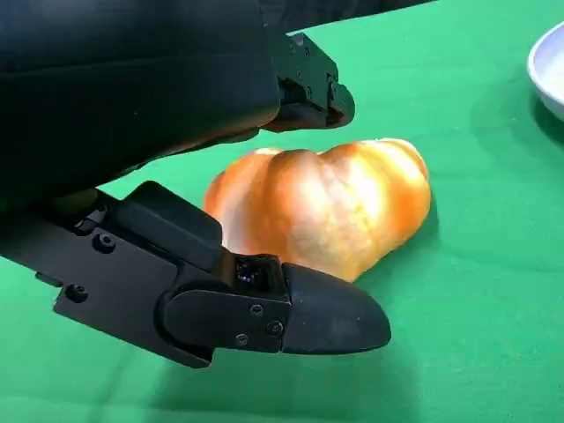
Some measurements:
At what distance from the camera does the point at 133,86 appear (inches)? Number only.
2.4

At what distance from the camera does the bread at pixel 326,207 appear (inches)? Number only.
6.0

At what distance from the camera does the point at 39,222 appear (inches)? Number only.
2.8

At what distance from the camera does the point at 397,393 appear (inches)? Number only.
5.6

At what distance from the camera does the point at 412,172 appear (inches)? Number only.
6.6

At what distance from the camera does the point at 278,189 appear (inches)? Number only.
6.0

